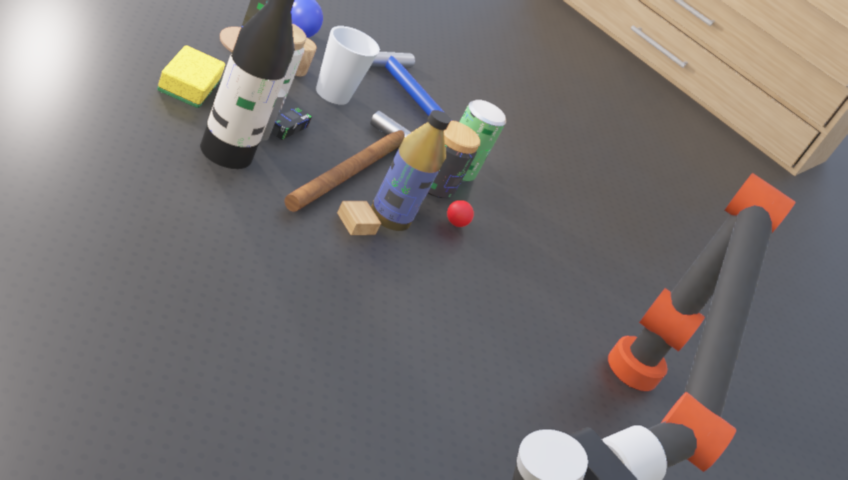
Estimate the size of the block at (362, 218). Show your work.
Actual span ≈ 5.0 cm
Edge pixels: (341, 218), (377, 218)
Span in the image = 377 - 341 = 36 px
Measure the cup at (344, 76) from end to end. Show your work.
Actual span ≈ 12.6 cm
Edge pixels: (337, 103), (357, 31)
Span in the image = √((357 - 337)² + (103 - 31)²) = 75 px
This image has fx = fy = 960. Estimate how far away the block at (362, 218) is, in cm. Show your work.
Depth = focal length · actual span / span in the image = 960 · 5.0 / 36 = 133.3 cm
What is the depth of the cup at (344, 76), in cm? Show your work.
Depth = focal length · actual span / span in the image = 960 · 12.6 / 75 = 161.3 cm
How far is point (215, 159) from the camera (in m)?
1.326
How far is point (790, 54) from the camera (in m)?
2.176
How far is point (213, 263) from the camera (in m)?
1.171
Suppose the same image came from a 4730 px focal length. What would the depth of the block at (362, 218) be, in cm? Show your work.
Depth = focal length · actual span / span in the image = 4730 · 5.0 / 36 = 656.9 cm
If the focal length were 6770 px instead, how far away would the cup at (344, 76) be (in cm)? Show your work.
Depth = focal length · actual span / span in the image = 6770 · 12.6 / 75 = 1137.4 cm
